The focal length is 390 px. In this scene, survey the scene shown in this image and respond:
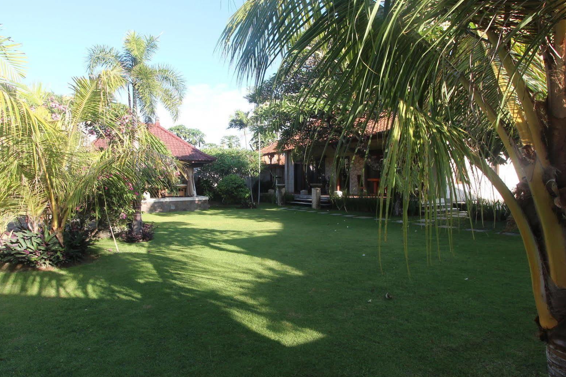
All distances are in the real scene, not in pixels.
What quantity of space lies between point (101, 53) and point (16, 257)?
946cm

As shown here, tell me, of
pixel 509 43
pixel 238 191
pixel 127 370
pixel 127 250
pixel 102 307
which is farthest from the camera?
pixel 238 191

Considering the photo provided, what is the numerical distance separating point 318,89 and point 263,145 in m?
32.7

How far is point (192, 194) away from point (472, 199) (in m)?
19.3

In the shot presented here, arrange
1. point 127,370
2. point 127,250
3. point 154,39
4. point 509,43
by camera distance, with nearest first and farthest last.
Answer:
point 509,43 → point 127,370 → point 127,250 → point 154,39

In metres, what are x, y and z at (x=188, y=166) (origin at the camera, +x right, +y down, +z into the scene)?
(-5.02, -1.16, 20.33)

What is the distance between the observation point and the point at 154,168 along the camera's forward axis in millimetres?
6585

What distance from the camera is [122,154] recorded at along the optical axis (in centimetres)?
651

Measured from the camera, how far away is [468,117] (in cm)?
308

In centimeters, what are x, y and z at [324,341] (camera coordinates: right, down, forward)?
(41, 153, 389)

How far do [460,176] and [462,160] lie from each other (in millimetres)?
80

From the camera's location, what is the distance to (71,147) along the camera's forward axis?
6.69m

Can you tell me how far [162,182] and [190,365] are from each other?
4.68 metres

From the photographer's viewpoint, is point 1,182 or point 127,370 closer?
point 127,370

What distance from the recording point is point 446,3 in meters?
1.83

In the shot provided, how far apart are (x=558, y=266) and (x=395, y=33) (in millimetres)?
1442

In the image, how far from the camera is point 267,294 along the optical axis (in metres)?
5.40

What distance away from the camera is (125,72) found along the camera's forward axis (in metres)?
12.7

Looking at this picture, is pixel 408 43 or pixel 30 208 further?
pixel 30 208

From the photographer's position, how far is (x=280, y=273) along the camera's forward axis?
660 centimetres

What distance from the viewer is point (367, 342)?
3853mm

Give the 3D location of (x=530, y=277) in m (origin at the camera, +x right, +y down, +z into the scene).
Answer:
(3.92, 1.42, 6.40)

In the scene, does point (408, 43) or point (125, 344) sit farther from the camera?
point (125, 344)
